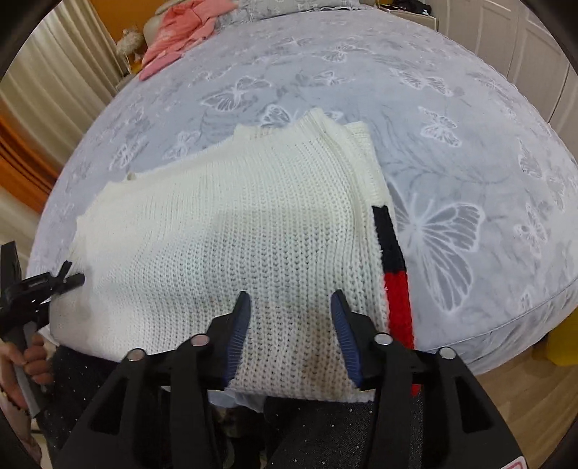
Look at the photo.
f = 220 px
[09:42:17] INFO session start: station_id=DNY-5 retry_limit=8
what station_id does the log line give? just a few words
DNY-5
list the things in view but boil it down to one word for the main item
Garment
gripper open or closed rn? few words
Open, fingers apart
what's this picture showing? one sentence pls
A white knitted garment with a black and red stripe is spread on a grey butterfly-print bed cover, with black gripper fingers in front of it and a hand holding another black device at the left.
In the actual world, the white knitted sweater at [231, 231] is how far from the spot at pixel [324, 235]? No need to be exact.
The Euclidean distance from the white knitted sweater at [231, 231] to the spot at pixel [324, 235] measures 7 centimeters.
